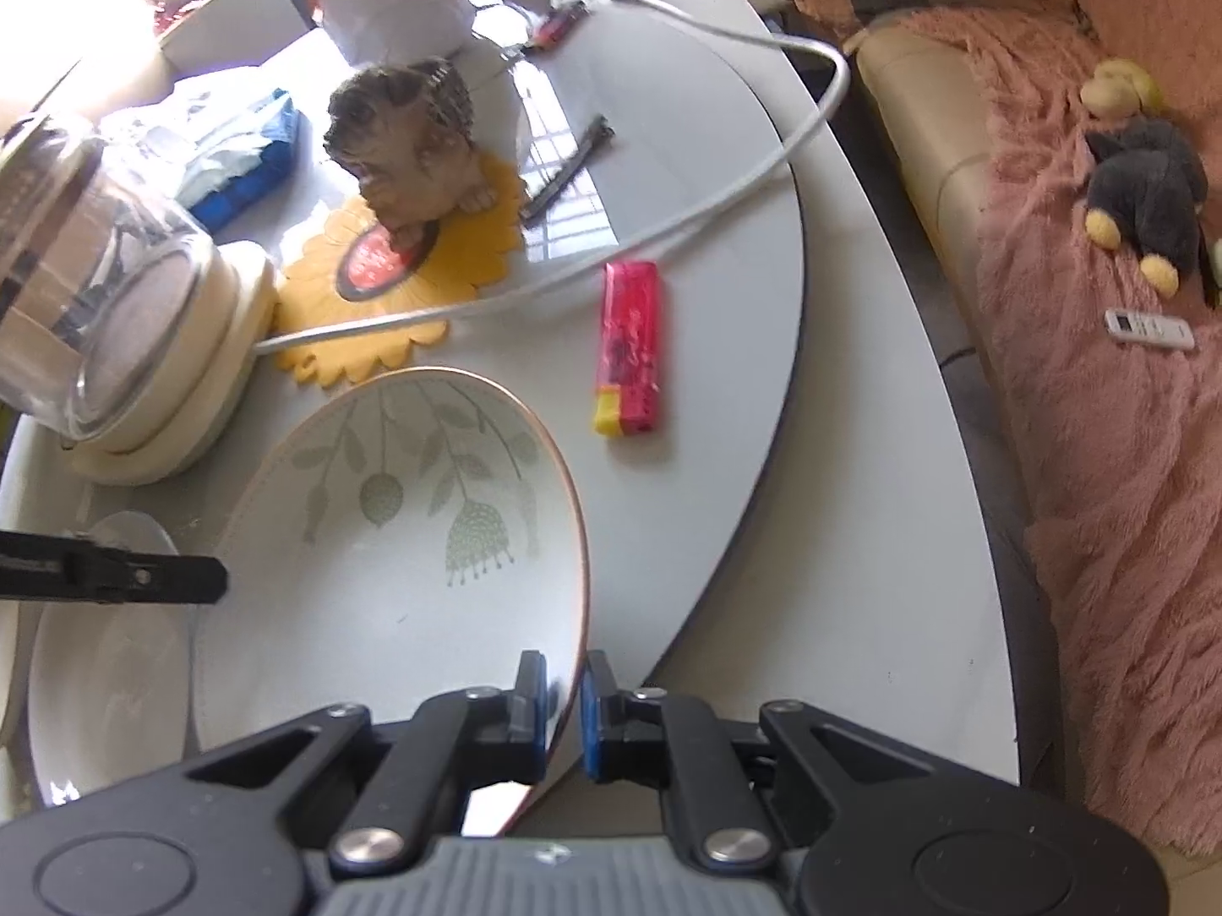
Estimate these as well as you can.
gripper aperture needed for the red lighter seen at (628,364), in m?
0.022 meters

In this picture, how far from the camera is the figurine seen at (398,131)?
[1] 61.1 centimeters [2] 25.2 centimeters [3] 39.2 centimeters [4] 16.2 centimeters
2

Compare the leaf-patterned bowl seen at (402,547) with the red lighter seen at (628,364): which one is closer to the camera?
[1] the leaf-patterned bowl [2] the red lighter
1

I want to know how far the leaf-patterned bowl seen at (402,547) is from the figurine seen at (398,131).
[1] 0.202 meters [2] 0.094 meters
1

